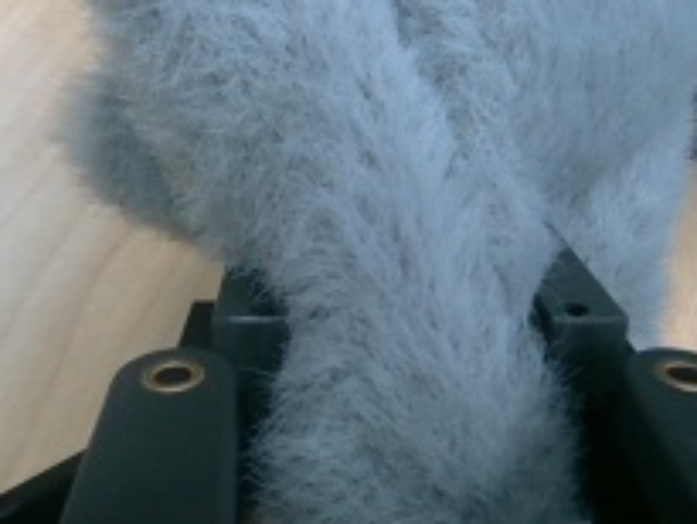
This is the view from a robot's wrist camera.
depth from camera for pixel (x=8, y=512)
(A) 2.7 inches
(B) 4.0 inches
(A) 2.7 inches
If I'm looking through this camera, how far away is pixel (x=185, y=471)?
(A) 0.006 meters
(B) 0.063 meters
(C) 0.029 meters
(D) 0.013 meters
(B) 0.063 meters
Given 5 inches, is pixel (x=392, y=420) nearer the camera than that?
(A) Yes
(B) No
(A) Yes
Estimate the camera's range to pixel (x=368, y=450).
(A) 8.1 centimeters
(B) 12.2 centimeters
(A) 8.1 centimeters
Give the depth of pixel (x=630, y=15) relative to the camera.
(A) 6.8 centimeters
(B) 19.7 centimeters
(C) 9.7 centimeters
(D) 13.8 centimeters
(C) 9.7 centimeters
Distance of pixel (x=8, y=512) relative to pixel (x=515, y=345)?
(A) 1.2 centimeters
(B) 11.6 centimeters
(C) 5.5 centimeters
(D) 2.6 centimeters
(C) 5.5 centimeters
